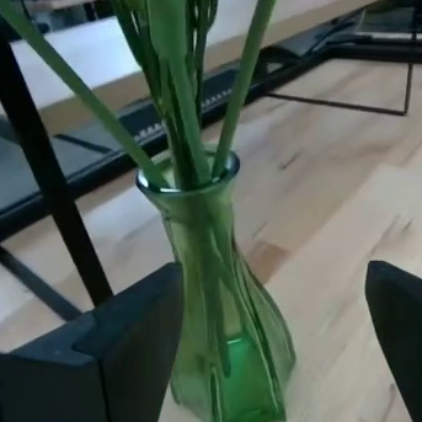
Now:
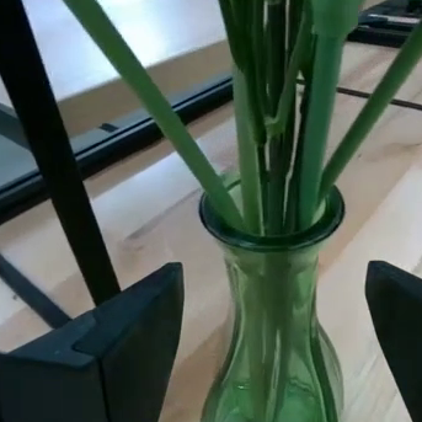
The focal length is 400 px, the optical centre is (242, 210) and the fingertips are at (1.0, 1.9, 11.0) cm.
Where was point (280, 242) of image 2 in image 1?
[195, 188]
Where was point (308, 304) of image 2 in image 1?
[228, 244]
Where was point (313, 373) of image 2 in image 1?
[247, 317]
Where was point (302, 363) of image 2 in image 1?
[236, 309]
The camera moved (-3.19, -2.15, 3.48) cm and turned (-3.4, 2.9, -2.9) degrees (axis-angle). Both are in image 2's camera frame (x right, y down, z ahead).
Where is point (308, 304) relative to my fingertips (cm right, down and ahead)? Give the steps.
Match in image 1: (228, 244)
Lens distortion: small
Corrected for the turn = (228, 244) rotated by (3.4, -2.9, 2.9) degrees = (207, 219)
Shift in x = 207 - 308 = -101 px
Pixels from centre = 207 - 242 = -35 px
Depth = (focal length · move right - pixels from centre · move ahead) / shift = (400 · (-3.19) - (-35) · 3.48) / (-101) = (-1276 - (-121.8)) / (-101) = -1154.2 / (-101) = 11.4 cm
Right of the camera = (x - centre x) · depth / focal length = (308 - 242) · 11.4 / 400 = 1.9 cm
Down from the camera = (y - centre y) · depth / focal length = (304 - 210) · 11.4 / 400 = 2.7 cm
Offset = (right, down, depth) - fingertips = (1.9, 2.7, 11.4) - (1.0, 1.9, 11.0) = (0.9, 0.8, 0.4) cm
Is that point where the fingertips would close? yes
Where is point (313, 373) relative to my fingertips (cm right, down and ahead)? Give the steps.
Match in image 1: (247, 317)
Lens distortion: small
Corrected for the turn = (247, 317) rotated by (3.4, -2.9, 2.9) degrees = (222, 292)
Shift in x = 222 - 313 = -91 px
Pixels from centre = 222 - 242 = -20 px
Depth = (focal length · move right - pixels from centre · move ahead) / shift = (400 · (-3.19) - (-20) · 3.48) / (-91) = (-1276 - (-69.6)) / (-91) = -1206.4 / (-91) = 13.3 cm
Right of the camera = (x - centre x) · depth / focal length = (313 - 242) · 13.3 / 400 = 2.4 cm
Down from the camera = (y - centre y) · depth / focal length = (373 - 210) · 13.3 / 400 = 5.4 cm
Offset = (right, down, depth) - fingertips = (2.4, 5.4, 13.3) - (1.0, 1.9, 11.0) = (1.4, 3.5, 2.3) cm
Is that point where the fingertips would close? no
